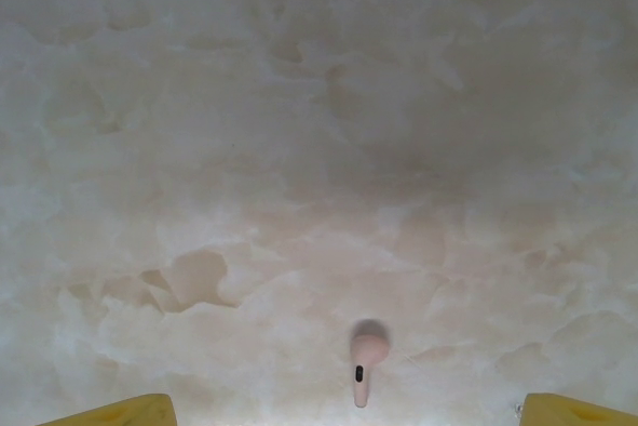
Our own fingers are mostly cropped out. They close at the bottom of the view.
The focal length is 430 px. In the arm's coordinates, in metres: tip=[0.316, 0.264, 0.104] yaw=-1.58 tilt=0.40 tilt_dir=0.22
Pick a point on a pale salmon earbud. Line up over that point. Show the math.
Pale salmon earbud: pixel (368, 349)
Going straight down, the gripper lands at: (367, 322)
Error right in the image ≈ 0.001 m
Error up in the image ≈ -0.010 m
Image right, in the arm's axes = (cos(yaw), sin(yaw)) = (cos(-1.58), sin(-1.58)) = (-0.009, -1.000)
Image up, in the arm's axes = (-sin(yaw), cos(yaw)) = (1.000, -0.009)
Move = error right × image right + error up × image up = 0.001 × (-0.009, -1.000) + (-0.010) × (1.000, -0.009) = (-0.010, -0.001) m
New position = tip + move = (0.316, 0.264) + (-0.010, -0.001) = (0.306, 0.263) m
Length of the move = √((-0.010)² + (-0.001)²) = 0.010 m
Already lined up (within 0.02 m)? 0.010 < 0.02, so yes
